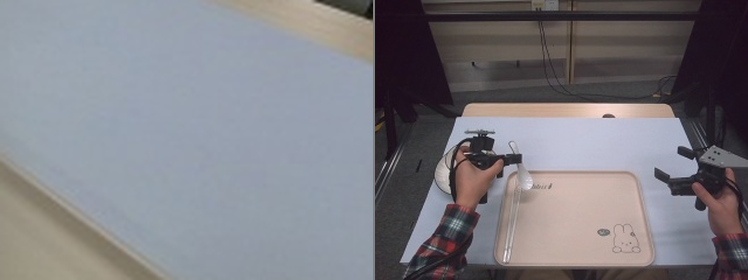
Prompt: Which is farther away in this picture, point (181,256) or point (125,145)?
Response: Looks like point (125,145).

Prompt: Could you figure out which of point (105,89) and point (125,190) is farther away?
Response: That would be point (105,89).

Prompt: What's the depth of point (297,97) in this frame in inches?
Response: Roughly 15.2 in from the viewpoint.

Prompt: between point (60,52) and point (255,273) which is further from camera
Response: Point (60,52), it's more distant.

